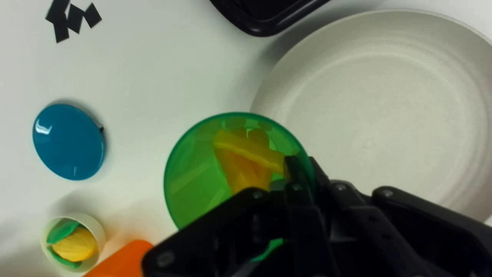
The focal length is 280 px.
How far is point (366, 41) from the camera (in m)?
0.265
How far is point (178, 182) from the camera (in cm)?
18.0
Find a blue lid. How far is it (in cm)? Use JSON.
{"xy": [68, 142], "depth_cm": 34.8}
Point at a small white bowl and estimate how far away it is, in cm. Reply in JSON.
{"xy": [96, 231], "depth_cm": 36.0}
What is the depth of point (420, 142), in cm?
28.9
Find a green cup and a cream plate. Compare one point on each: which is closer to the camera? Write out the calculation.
Green cup: pixel (188, 181), depth ≈ 18.3 cm
Cream plate: pixel (369, 95), depth ≈ 28.4 cm
Compare the depths: 18.3 < 28.4
Closer: green cup
